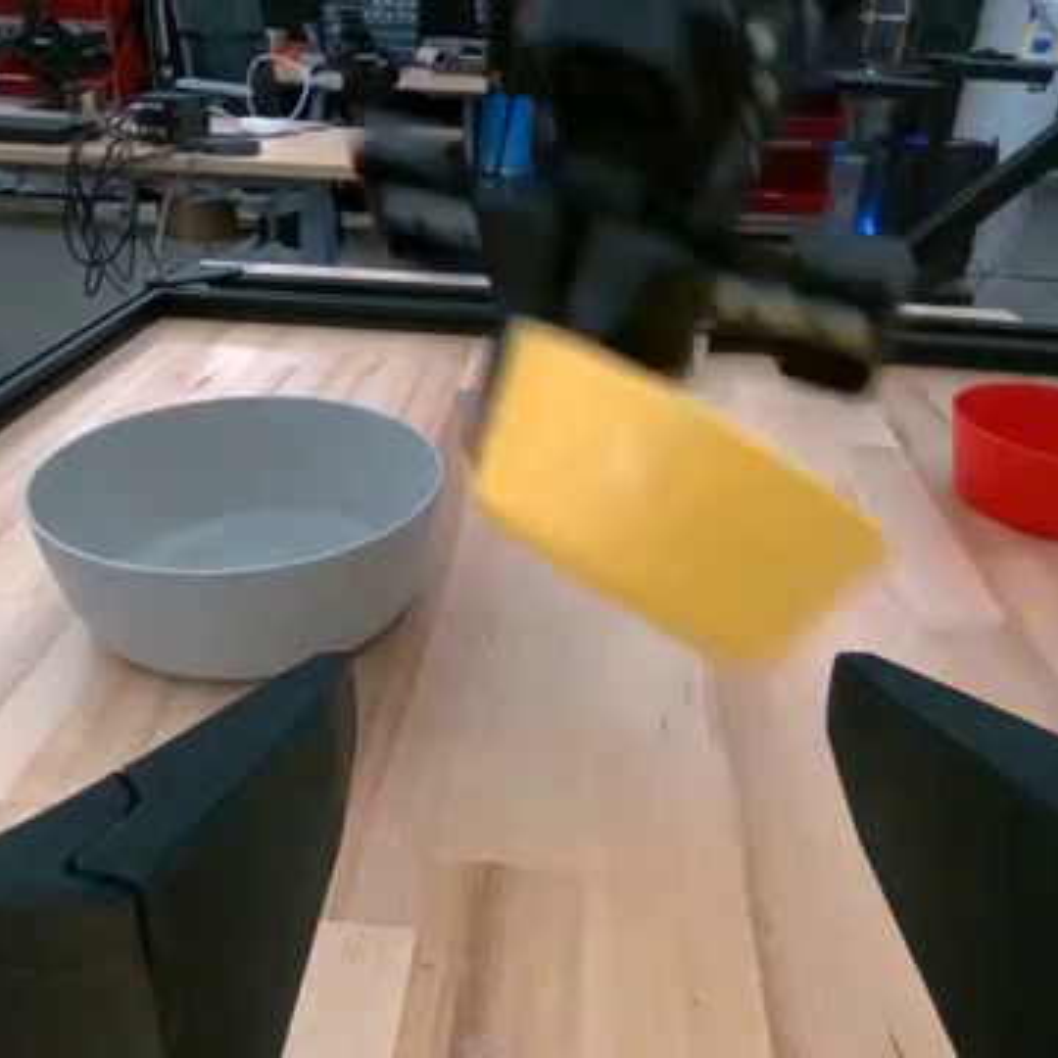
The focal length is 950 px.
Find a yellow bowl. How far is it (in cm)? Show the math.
Location: (671, 512)
Endpoints: (601, 593), (713, 413)
Span in the image = √((713 - 601)² + (593 - 413)²) = 212 px
True span ≈ 4.3 cm
Depth = focal length × true span / span in the image = 950 × 4.3 / 212 = 19.3 cm
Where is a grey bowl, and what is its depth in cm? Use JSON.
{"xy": [227, 512], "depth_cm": 44.3}
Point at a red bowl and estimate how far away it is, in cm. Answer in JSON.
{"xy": [1044, 483], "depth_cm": 46.8}
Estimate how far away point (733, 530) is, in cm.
19.0
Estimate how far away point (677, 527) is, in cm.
19.1
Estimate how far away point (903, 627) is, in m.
0.404
